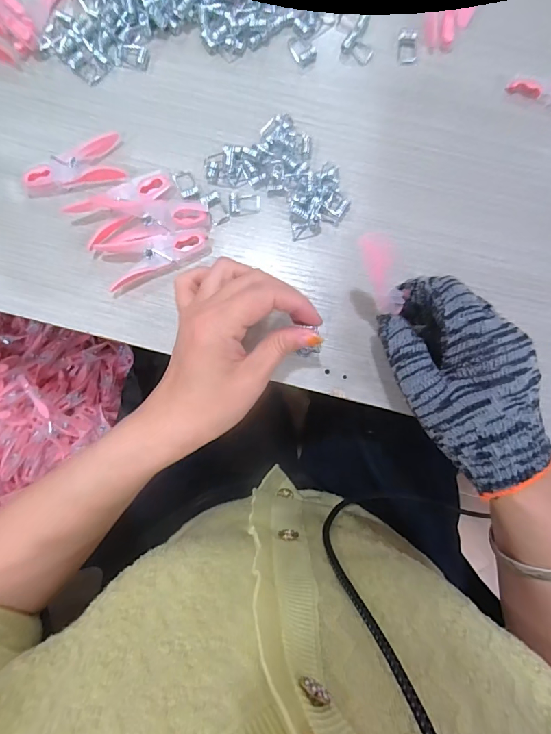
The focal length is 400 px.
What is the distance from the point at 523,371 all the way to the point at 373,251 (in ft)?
0.440

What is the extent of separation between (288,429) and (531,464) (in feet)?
0.855

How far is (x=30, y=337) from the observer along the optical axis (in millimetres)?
672

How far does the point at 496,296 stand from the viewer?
0.972 feet

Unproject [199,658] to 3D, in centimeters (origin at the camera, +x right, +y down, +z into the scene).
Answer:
(-3.4, 13.0, 17.8)

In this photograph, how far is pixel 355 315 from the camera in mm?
297

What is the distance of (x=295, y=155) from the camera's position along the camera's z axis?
0.983 feet

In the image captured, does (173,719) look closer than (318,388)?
Yes

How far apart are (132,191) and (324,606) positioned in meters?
0.300

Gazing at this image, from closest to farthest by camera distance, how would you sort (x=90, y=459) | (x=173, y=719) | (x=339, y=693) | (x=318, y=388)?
(x=173, y=719)
(x=339, y=693)
(x=90, y=459)
(x=318, y=388)

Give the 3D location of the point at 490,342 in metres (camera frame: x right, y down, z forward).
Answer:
(0.117, -0.013, 0.218)

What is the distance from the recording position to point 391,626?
20.4 cm

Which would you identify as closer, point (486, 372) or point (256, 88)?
point (486, 372)

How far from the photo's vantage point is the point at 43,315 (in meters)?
0.303

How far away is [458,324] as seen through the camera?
8.85 inches

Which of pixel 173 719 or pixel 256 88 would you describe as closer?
pixel 173 719

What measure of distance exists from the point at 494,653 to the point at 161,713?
163mm

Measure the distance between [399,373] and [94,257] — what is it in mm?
238

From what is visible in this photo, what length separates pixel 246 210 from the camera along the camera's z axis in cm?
30.3

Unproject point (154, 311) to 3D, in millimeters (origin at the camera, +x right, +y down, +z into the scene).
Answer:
(-91, -42, 302)

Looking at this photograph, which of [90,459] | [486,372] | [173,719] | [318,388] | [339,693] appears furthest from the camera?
[318,388]

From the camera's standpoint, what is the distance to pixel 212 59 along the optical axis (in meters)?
0.312

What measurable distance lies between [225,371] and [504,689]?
0.207m
